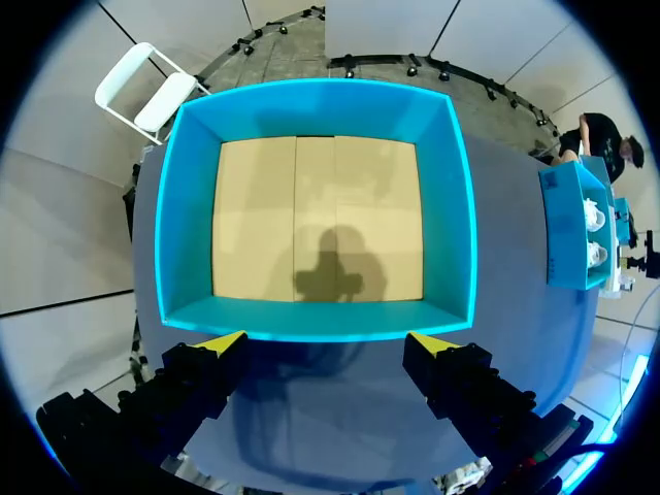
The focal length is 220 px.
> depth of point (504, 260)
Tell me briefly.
Looks like 346mm.
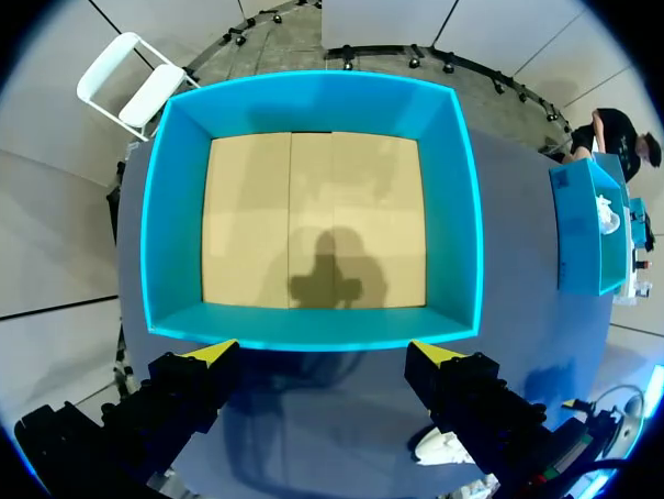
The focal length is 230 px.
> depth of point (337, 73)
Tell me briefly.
Looks like 211mm.
